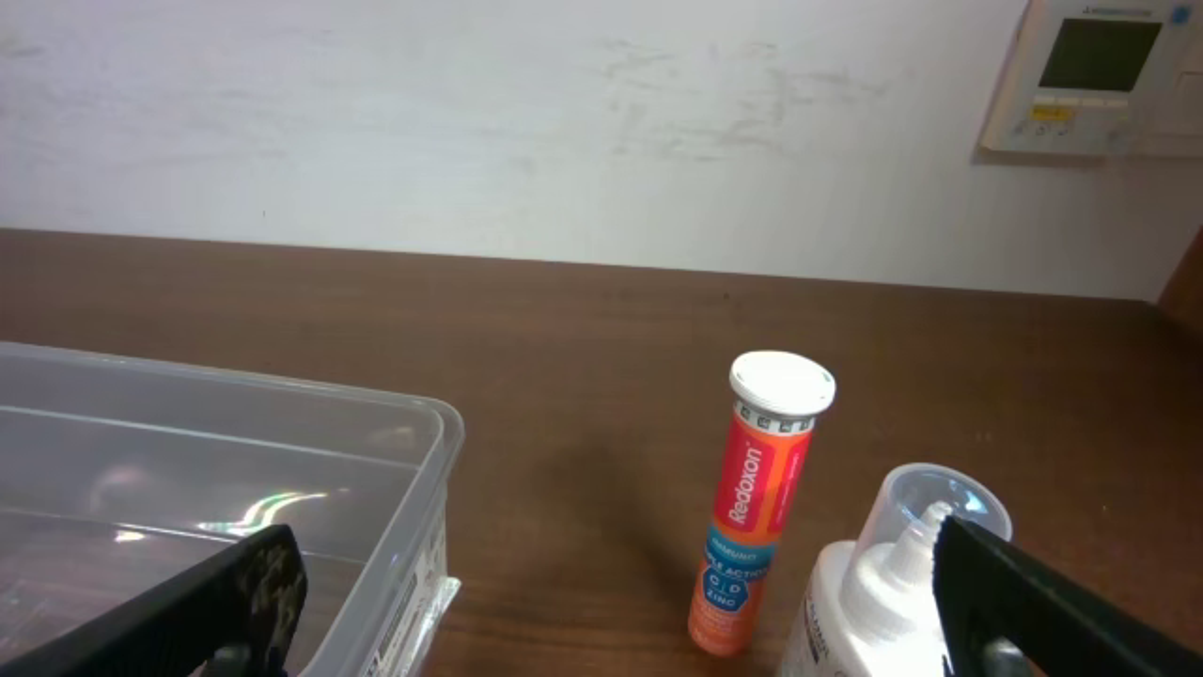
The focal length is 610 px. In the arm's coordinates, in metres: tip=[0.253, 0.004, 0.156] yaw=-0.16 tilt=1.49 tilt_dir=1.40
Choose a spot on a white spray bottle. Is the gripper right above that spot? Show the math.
White spray bottle: pixel (867, 632)
Where the gripper would land: below the image
Offset right in the image ≈ 0.077 m
Offset up in the image ≈ 0.039 m
Image right, in the arm's axes = (cos(yaw), sin(yaw)) = (cos(-0.16), sin(-0.16)) = (0.987, -0.159)
Image up, in the arm's axes = (-sin(yaw), cos(yaw)) = (0.159, 0.987)
Move = offset right × image right + offset up × image up = 0.077 × (0.987, -0.159) + 0.039 × (0.159, 0.987) = (0.082, 0.026) m
Goal = tip + move = (0.253, 0.004) + (0.082, 0.026) = (0.335, 0.030) m
Distance to move = √(0.082² + 0.026²) = 0.086 m
Lined up (within 0.02 m)? 0.086 ≥ 0.02, so no
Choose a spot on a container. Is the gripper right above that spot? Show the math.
Container: pixel (782, 386)
Where the gripper would land: below the image
Offset right in the image ≈ 0.061 m
Offset up in the image ≈ 0.099 m
Image right, in the arm's axes = (cos(yaw), sin(yaw)) = (cos(-0.16), sin(-0.16)) = (0.987, -0.159)
Image up, in the arm's axes = (-sin(yaw), cos(yaw)) = (0.159, 0.987)
Move = offset right × image right + offset up × image up = 0.061 × (0.987, -0.159) + 0.099 × (0.159, 0.987) = (0.076, 0.088) m
Goal = tip + move = (0.253, 0.004) + (0.076, 0.088) = (0.329, 0.092) m
Distance to move = √(0.076² + 0.088²) = 0.116 m
Lined up (within 0.02 m)? 0.116 ≥ 0.02, so no
